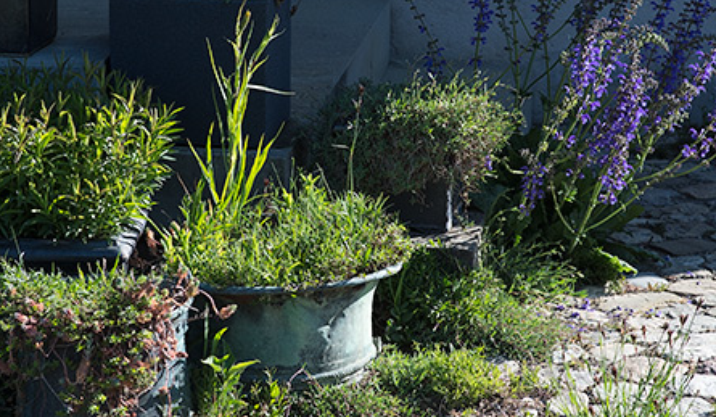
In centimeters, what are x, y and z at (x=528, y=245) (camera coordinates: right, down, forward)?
(68, 15, 521)

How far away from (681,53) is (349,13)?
176 centimetres

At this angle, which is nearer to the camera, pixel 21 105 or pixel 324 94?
pixel 21 105

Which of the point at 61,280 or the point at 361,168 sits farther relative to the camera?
the point at 361,168

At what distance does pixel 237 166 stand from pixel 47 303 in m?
1.29

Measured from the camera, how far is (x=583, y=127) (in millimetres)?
5464

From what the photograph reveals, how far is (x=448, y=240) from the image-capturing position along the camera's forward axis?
15.5ft

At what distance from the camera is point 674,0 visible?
707 centimetres

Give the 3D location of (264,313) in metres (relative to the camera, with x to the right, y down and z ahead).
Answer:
(-0.28, 0.31, 3.87)

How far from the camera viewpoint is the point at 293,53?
5832 mm

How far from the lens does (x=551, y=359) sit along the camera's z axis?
4.41 metres

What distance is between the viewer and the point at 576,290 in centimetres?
516

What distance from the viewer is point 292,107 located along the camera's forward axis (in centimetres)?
521

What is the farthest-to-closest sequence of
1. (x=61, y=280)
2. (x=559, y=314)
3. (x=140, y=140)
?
(x=559, y=314), (x=140, y=140), (x=61, y=280)

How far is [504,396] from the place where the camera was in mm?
4138

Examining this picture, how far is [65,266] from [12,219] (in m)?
0.21

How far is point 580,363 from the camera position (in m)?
4.40

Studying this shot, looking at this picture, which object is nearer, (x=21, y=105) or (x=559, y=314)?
(x=21, y=105)

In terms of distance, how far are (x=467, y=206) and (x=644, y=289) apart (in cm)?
77

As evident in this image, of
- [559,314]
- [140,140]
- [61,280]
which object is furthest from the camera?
[559,314]

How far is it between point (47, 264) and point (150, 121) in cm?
67

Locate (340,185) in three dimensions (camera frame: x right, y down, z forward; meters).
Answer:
(-0.07, -0.08, 4.76)

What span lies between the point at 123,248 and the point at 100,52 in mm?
1292
